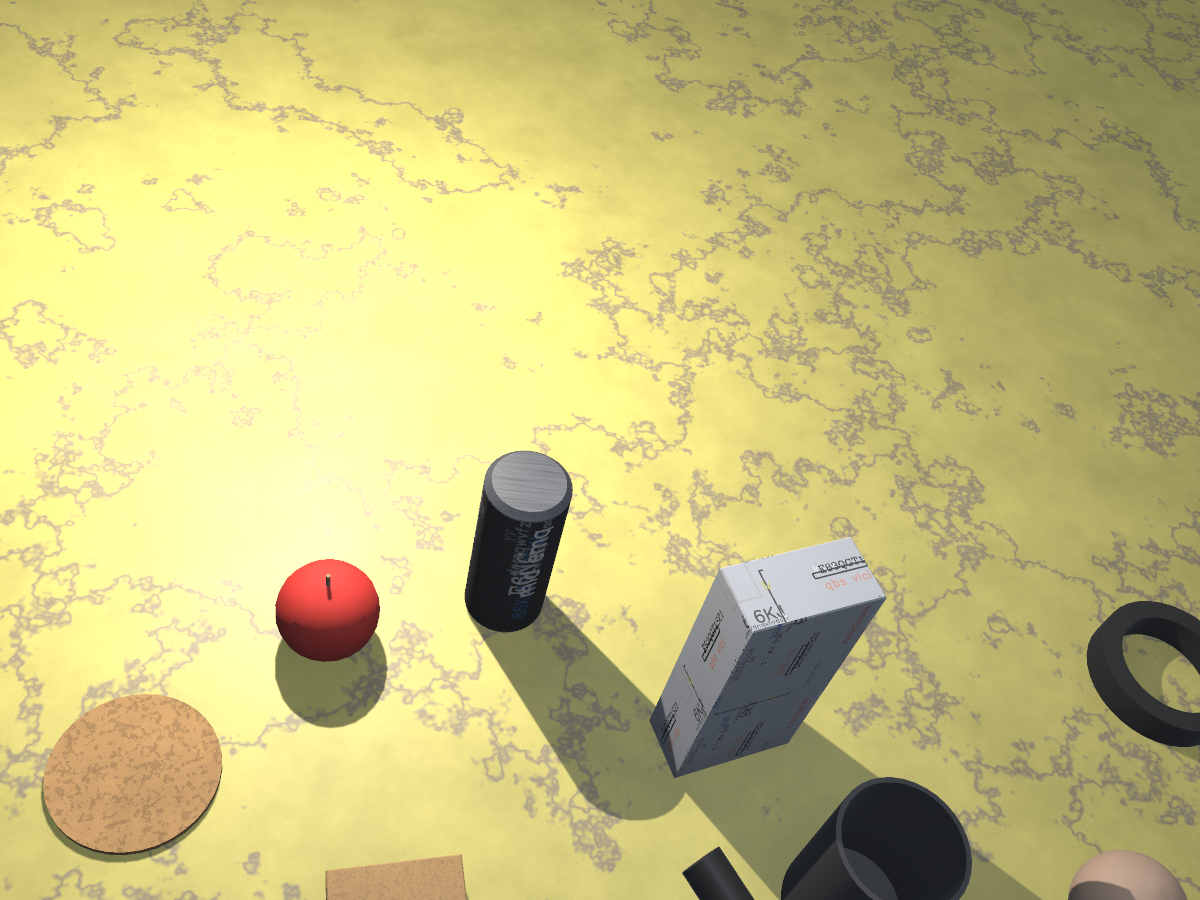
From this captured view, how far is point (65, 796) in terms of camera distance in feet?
2.193

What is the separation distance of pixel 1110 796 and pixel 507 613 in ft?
1.379

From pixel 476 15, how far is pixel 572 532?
2.171 feet

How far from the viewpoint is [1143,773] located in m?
0.810

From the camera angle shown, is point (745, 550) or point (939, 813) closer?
point (939, 813)

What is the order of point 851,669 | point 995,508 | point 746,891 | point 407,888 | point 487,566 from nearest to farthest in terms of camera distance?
point 746,891 → point 407,888 → point 487,566 → point 851,669 → point 995,508

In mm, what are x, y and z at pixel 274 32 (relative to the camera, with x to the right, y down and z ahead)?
(-319, -410, 1168)

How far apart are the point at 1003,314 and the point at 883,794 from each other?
57.0cm

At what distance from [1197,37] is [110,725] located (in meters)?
1.499

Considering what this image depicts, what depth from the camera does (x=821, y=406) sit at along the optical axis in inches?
38.47

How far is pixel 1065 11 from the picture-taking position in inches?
58.97

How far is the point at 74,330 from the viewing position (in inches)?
34.89

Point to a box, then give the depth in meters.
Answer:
(763,653), 0.637 meters

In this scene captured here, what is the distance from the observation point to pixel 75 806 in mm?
666

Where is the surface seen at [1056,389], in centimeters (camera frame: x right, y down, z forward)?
(40.0, -5.3, 104.3)

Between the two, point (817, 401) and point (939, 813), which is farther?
point (817, 401)

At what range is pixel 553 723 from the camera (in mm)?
755

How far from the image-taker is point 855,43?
53.35 inches
